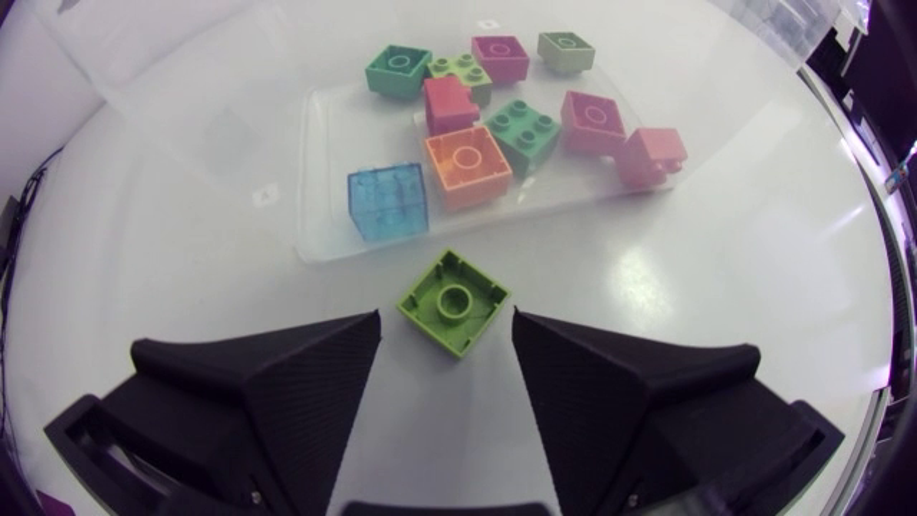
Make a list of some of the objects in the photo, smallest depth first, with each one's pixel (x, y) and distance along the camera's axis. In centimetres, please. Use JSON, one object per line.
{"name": "teal green toy brick", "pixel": [452, 303], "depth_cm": 12.5}
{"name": "translucent blue toy brick", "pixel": [384, 204], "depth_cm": 12.9}
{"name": "pink toy brick", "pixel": [449, 106], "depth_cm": 15.1}
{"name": "teal green toy brick", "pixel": [399, 72], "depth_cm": 18.1}
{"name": "clear plastic container", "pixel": [271, 103], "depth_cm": 20.5}

